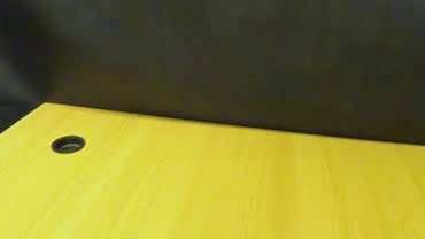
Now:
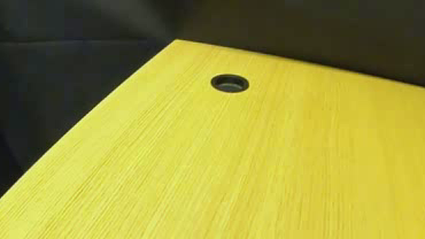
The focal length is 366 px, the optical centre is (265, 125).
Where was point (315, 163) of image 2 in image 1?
[105, 220]
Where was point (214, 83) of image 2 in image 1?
[55, 145]
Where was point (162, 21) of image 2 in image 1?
[29, 86]
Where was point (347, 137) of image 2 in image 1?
[151, 191]
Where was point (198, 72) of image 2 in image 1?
[45, 135]
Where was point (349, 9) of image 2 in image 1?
[178, 59]
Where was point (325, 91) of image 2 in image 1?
[154, 144]
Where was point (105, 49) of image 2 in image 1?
out of view
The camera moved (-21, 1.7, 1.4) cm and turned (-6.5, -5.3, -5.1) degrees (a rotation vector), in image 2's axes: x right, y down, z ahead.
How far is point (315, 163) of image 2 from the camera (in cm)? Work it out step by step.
In image 1: (105, 220)
Lens distortion: too large to triangulate
Depth by eye ≈ 39.3 cm
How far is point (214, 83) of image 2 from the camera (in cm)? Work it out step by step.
In image 1: (55, 145)
Lens distortion: too large to triangulate
Depth by eye ≈ 51.7 cm
